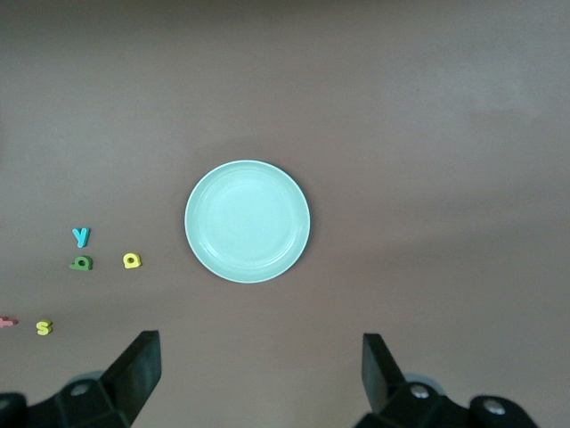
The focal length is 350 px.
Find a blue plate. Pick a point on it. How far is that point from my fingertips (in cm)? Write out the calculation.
Where the fingertips would meet: at (264, 341), depth: about 16.4 cm
Blue plate: at (248, 218), depth: about 56.7 cm
Ahead = object depth - fingertip depth = 56.7 - 16.4 = 40.3 cm
Right of the fingertips: about -5.4 cm
Down from the fingertips: about -5.4 cm
Straight-line distance = sqrt(ahead^2 + right^2 + down^2) = sqrt(40.3^2 + (-5.4)^2 + (-5.4)^2) = 41.0 cm
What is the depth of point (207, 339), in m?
0.607
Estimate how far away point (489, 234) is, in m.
0.582
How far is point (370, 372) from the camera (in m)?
0.135
